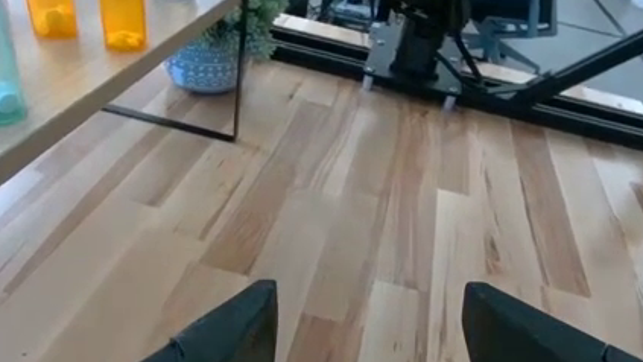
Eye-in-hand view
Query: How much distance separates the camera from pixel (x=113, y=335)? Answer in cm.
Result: It's about 29.7 centimeters away.
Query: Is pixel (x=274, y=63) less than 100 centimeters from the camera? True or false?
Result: True.
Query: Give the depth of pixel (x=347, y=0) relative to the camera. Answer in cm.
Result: Around 297.1 centimeters.
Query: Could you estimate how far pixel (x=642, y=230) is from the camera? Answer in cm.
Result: Roughly 47.6 centimeters from the viewpoint.
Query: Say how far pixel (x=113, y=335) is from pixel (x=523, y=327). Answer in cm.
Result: Straight line: 28.0 centimeters.
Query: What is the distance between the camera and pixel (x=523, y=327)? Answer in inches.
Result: 3.1 inches.
